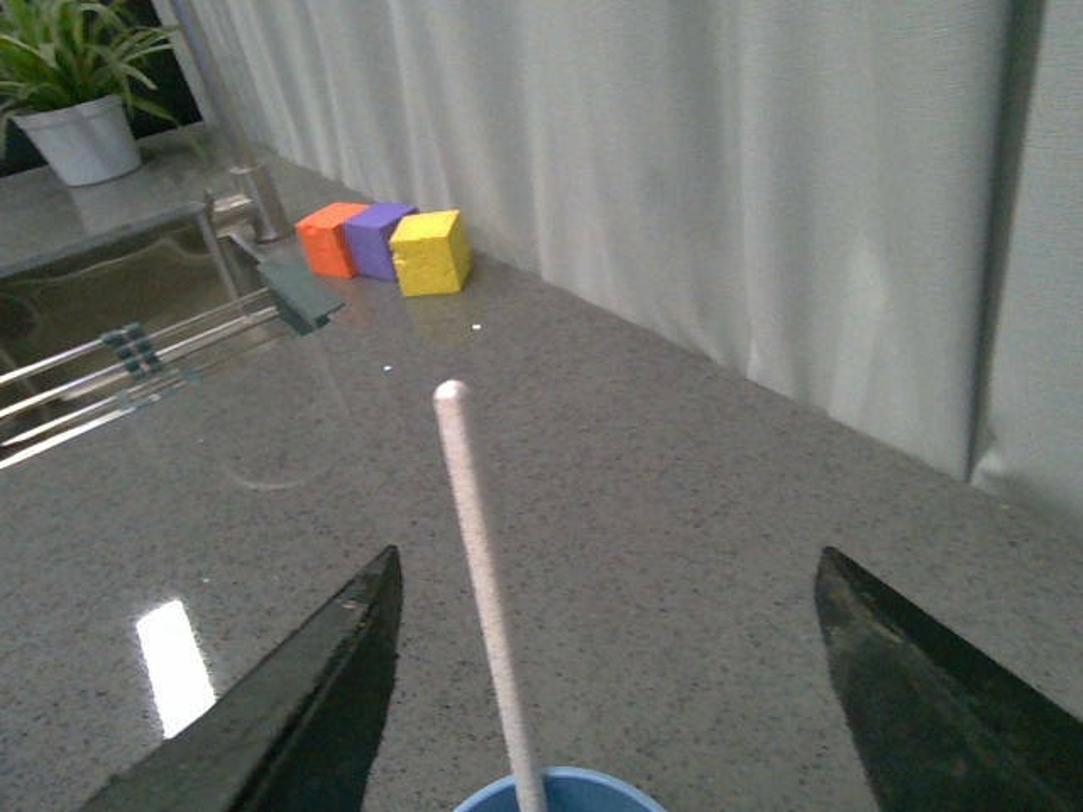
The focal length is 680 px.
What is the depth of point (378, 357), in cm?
60.2
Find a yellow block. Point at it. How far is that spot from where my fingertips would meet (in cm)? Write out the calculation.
Where the fingertips would meet: at (595, 565), depth ≈ 10.0 cm
Yellow block: at (430, 252), depth ≈ 65.3 cm
Forward = object depth - fingertip depth = 65.3 - 10.0 = 55.3 cm
Right of the fingertips ≈ -11.6 cm
Down from the fingertips ≈ -17.9 cm
Distance = sqrt(forward^2 + right^2 + down^2) = sqrt(55.3^2 + (-11.6)^2 + (-17.9)^2) = 59.3 cm
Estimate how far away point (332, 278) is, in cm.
76.5
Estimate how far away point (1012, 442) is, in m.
0.338
